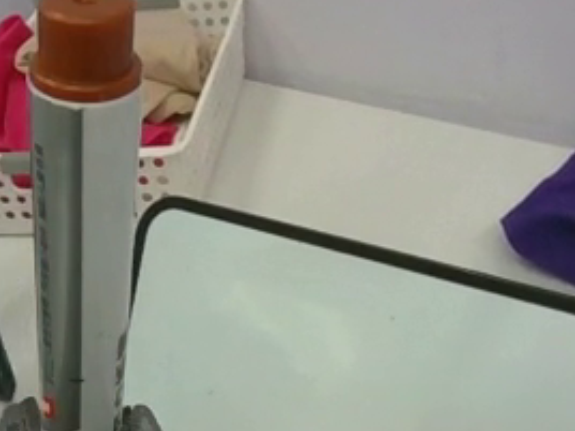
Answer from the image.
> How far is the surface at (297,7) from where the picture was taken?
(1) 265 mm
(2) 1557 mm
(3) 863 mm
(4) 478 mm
3
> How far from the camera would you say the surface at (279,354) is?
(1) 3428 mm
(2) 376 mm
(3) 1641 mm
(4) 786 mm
2
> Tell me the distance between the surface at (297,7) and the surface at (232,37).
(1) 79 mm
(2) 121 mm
1
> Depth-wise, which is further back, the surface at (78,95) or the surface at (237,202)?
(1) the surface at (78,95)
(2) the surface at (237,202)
2
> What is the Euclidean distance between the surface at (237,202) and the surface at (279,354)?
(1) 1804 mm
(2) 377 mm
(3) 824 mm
2
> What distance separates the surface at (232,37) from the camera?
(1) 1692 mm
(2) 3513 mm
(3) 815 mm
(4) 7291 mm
3
